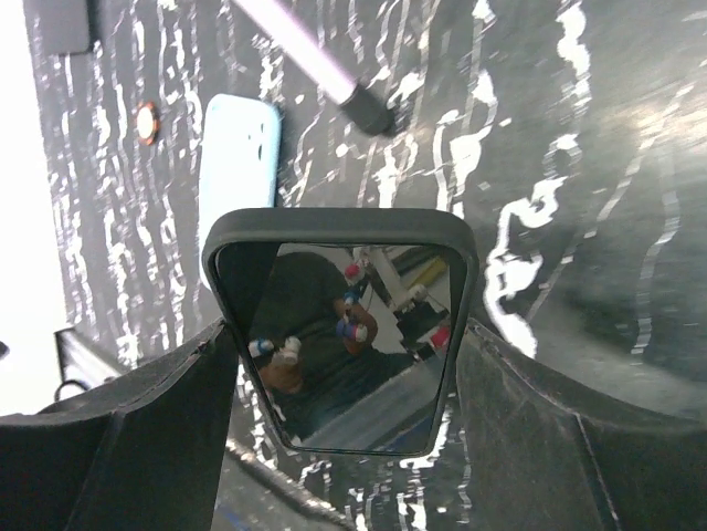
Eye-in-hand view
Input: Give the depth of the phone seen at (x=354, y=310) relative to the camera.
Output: 130 millimeters
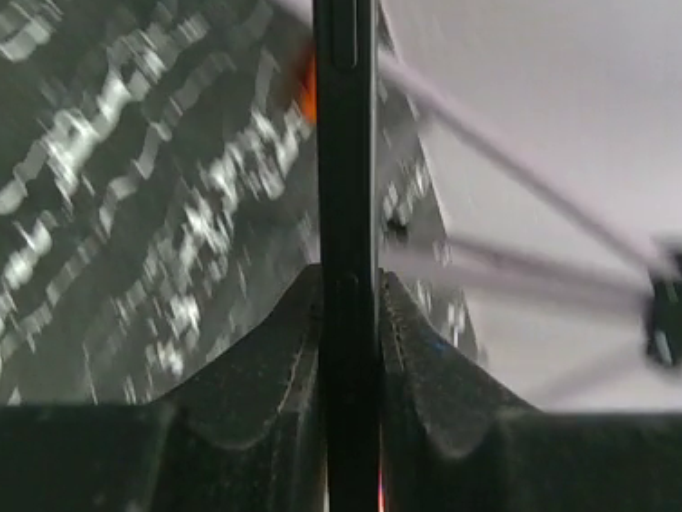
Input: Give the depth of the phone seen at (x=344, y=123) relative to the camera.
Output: 95 millimeters
